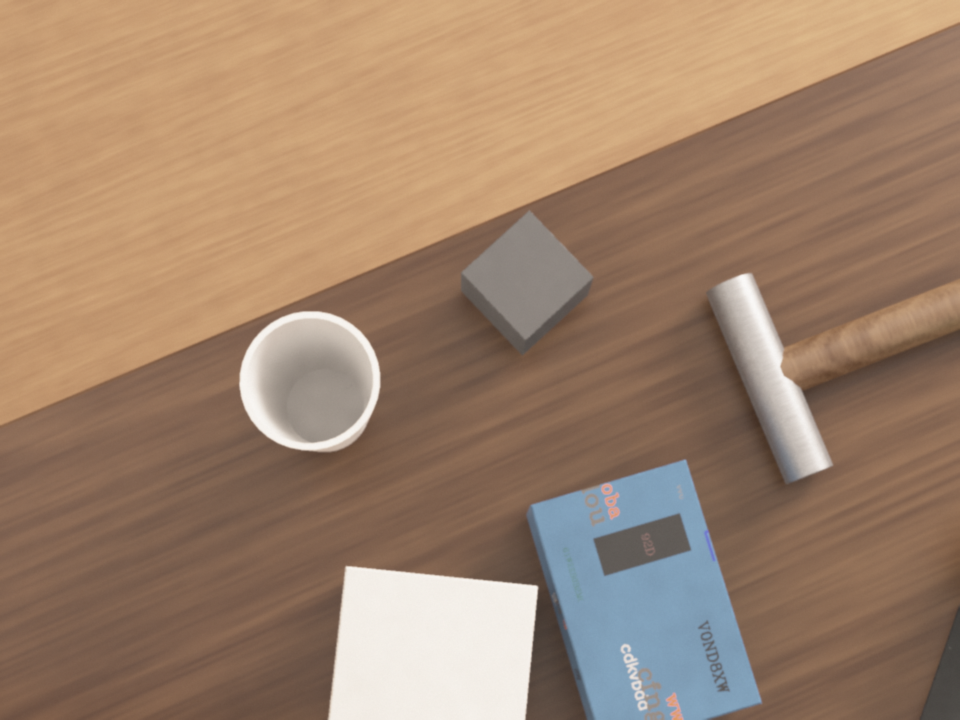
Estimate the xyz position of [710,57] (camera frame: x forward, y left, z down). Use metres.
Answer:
(1.792, -0.226, -0.297)

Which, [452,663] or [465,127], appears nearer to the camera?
[452,663]

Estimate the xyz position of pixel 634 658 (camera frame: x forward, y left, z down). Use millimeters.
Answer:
(894, -76, 146)

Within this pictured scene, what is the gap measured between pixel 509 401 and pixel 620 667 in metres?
0.16

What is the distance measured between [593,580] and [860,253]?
0.796 feet

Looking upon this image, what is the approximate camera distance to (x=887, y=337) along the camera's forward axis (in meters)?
0.96

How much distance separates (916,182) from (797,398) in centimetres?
14.5

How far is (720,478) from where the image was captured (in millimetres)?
971

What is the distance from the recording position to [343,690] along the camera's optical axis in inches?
34.63

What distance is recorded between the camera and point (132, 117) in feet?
5.83

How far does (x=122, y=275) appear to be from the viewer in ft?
5.75

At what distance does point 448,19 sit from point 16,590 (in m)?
0.98

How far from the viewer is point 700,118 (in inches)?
70.16

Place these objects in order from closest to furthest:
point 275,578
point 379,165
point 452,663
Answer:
point 452,663, point 275,578, point 379,165

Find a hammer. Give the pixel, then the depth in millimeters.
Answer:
(816, 359), 956 millimeters

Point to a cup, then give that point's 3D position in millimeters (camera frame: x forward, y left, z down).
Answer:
(310, 381), at (974, 90, 11)

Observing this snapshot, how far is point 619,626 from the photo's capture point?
2.940 feet

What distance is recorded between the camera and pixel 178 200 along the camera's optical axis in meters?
1.76

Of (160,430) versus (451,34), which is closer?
(160,430)
